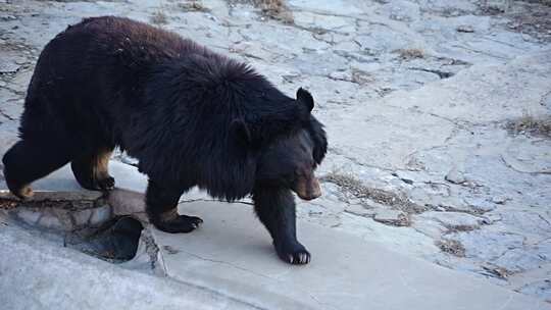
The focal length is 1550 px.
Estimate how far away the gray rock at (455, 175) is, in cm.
1044.5
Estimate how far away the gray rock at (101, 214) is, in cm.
868.0
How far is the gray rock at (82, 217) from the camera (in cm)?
862.5
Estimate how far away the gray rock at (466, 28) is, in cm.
1621.9
